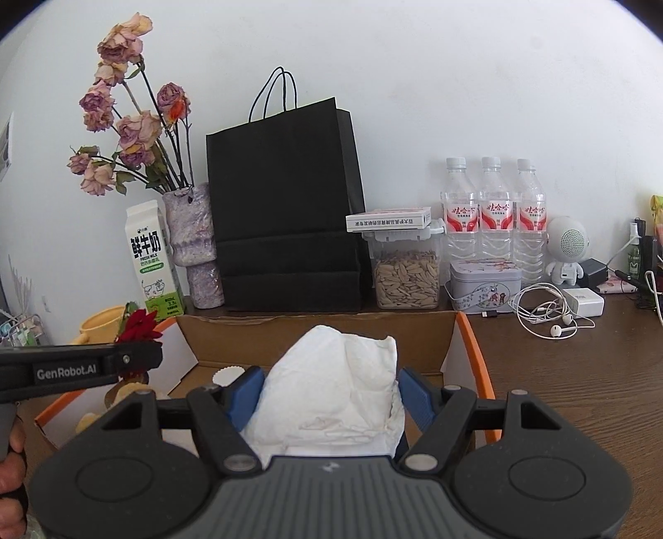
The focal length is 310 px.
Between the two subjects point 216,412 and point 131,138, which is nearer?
point 216,412

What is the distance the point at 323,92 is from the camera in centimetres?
47.2

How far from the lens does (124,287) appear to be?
0.801 m

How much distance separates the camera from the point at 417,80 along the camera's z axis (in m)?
0.422

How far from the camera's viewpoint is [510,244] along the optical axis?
1.450 feet

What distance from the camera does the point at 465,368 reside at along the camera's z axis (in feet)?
0.683

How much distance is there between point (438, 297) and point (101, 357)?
1.394 feet

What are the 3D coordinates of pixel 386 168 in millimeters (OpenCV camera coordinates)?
(95, -228, 500)

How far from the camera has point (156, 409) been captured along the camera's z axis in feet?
0.239

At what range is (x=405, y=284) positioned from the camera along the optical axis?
44.3 cm

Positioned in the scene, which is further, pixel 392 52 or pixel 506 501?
pixel 392 52

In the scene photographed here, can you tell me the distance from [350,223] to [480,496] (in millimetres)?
359

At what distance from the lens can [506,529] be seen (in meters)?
0.034

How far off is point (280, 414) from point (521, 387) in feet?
0.811

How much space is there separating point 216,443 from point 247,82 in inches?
25.85

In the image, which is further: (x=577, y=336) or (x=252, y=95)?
(x=252, y=95)

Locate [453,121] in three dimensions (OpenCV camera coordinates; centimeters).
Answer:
(20.7, -30.5, 43.4)
